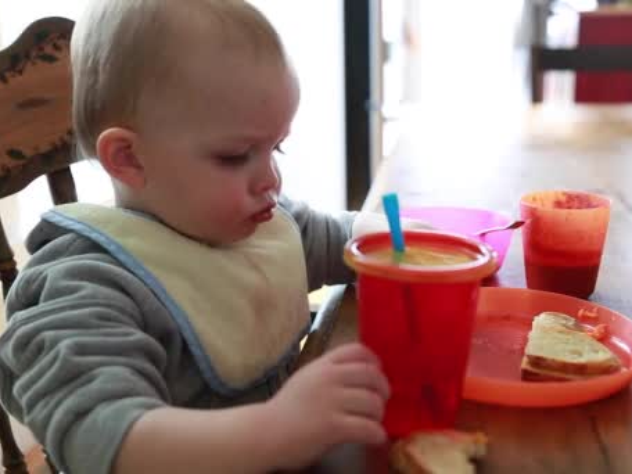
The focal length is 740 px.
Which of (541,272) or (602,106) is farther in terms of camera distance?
(602,106)

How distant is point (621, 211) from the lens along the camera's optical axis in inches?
48.7

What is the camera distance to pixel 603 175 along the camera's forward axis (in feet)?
4.93

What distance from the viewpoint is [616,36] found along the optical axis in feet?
13.0

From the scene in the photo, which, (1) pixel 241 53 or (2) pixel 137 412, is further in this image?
(1) pixel 241 53

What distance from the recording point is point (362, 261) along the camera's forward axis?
0.52 metres

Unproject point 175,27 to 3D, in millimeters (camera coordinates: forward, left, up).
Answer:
(670, 127, 189)

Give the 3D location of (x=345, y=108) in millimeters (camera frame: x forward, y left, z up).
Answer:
(3151, -127, 544)

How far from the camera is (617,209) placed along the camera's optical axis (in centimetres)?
125

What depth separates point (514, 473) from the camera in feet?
1.65

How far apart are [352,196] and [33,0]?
1.96 metres

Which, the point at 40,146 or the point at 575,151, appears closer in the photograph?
the point at 40,146

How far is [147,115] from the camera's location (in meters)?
0.69

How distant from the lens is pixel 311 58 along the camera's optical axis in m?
2.61

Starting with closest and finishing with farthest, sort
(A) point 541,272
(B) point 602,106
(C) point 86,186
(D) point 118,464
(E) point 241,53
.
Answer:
(D) point 118,464, (E) point 241,53, (A) point 541,272, (C) point 86,186, (B) point 602,106

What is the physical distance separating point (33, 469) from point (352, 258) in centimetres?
142

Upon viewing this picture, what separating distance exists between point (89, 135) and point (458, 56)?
517 cm

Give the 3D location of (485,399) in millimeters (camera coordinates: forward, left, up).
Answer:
(601, -138, -132)

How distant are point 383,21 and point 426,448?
3.17m

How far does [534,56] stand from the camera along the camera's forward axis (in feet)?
8.77

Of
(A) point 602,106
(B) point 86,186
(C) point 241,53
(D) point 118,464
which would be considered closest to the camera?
(D) point 118,464

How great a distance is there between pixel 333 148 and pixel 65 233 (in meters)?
2.49

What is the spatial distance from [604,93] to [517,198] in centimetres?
310
